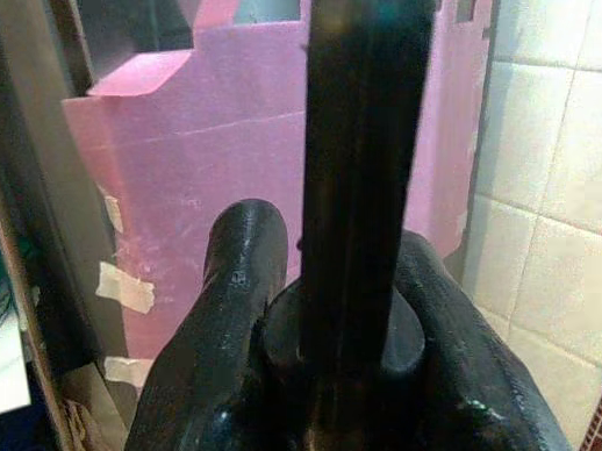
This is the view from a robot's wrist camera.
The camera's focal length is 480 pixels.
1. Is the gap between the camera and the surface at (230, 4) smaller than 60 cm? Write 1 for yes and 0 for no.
1
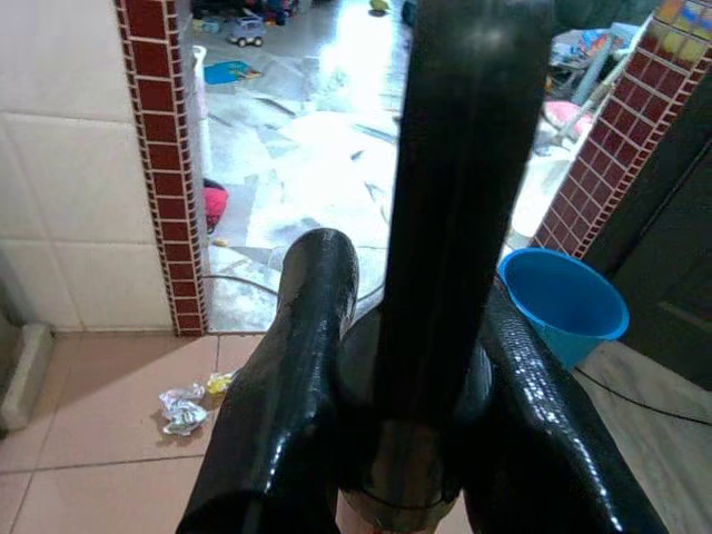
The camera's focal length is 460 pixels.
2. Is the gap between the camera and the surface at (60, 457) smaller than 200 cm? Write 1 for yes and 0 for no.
1
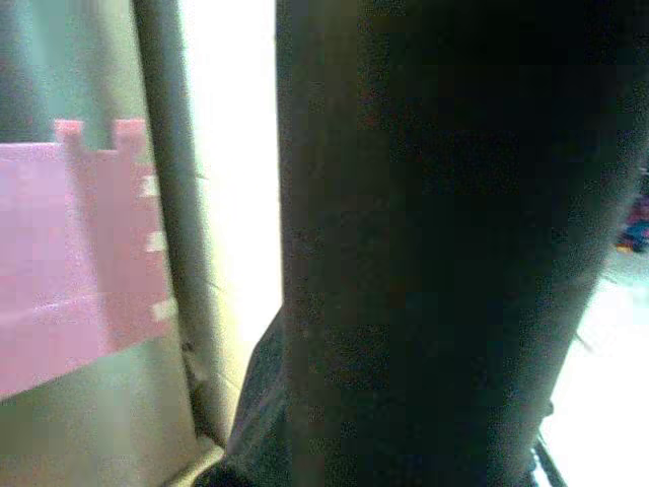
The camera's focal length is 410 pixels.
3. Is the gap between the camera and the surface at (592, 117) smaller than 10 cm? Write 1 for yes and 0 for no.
1
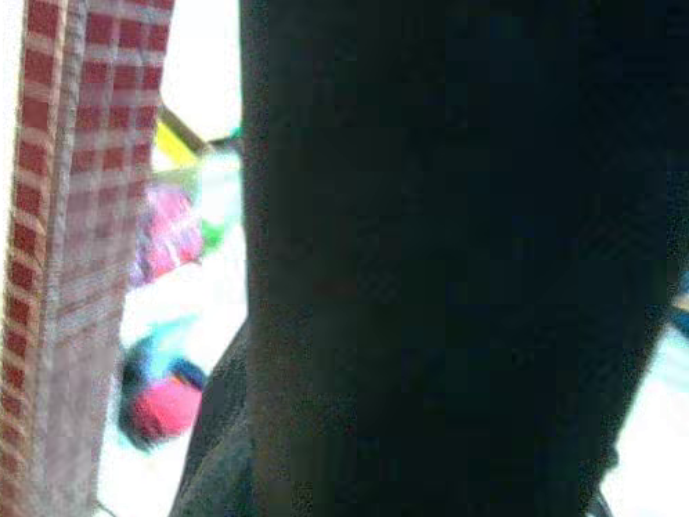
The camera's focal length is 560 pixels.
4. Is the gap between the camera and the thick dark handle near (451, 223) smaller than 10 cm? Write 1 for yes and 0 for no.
1
